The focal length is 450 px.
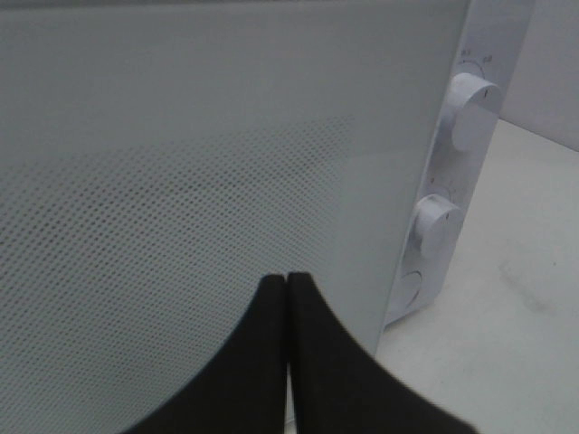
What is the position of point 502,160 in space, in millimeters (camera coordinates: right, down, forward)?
(274, -47, 574)

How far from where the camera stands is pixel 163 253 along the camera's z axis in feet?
0.493

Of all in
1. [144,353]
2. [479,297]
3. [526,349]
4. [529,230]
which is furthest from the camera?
[529,230]

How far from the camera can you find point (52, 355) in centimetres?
14.7

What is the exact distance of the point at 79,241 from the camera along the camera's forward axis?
0.443 ft

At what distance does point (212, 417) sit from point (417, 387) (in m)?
0.281

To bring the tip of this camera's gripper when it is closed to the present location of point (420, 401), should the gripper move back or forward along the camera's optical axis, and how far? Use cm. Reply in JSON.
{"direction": "back", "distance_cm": 5.6}

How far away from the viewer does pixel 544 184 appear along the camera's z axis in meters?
0.528

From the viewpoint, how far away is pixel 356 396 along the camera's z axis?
0.066 meters

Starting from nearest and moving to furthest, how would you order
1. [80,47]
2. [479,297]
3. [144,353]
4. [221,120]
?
[80,47], [221,120], [144,353], [479,297]

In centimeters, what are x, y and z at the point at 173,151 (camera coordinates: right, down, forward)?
(-3.5, -1.4, 13.6)

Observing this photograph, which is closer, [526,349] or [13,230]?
[13,230]

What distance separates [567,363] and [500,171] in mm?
279

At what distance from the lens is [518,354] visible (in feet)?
1.086

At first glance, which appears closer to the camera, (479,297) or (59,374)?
(59,374)

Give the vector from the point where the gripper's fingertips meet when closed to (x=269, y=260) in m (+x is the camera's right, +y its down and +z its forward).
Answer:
(-0.007, -0.007, 0.054)

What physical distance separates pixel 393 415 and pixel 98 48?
0.108m

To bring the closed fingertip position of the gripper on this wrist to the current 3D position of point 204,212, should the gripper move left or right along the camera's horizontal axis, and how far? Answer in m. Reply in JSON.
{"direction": "left", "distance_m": 0.028}

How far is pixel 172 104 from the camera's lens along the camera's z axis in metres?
0.130

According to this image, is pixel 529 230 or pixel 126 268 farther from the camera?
pixel 529 230

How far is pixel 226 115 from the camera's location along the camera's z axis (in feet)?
0.456

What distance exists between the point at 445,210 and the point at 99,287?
0.192 meters

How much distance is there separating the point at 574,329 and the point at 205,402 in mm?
378

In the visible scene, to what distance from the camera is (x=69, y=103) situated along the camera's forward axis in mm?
118

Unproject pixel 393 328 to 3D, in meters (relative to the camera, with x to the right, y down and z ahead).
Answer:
(0.082, 0.101, 0.345)

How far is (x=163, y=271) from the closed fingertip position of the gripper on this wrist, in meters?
0.054

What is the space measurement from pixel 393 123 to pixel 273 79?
0.057 m
